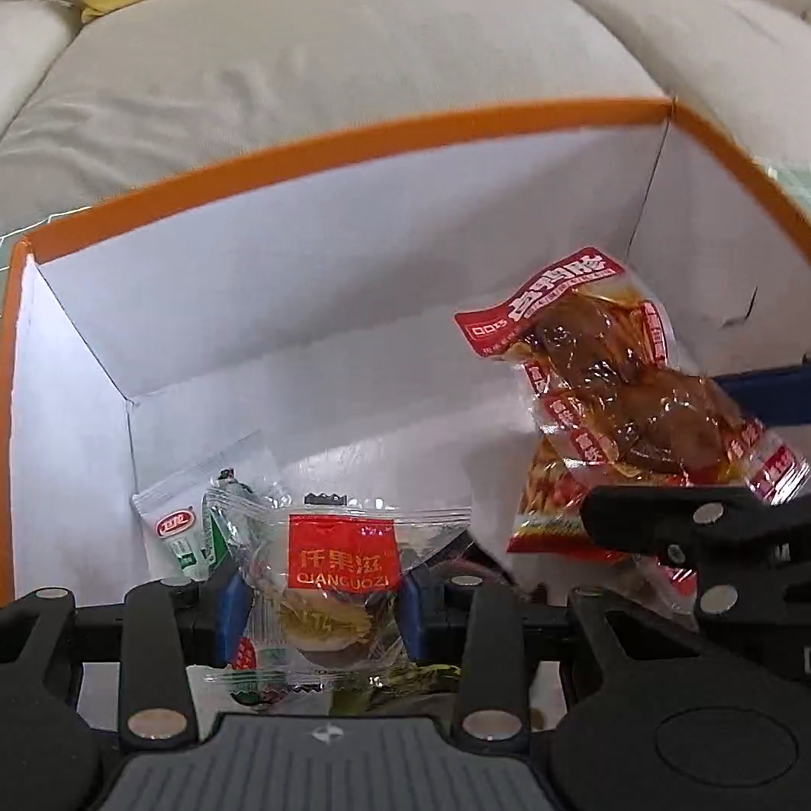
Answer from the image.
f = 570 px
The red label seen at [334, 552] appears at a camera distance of 12.5 cm.
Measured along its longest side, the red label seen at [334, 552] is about 2.5 cm.
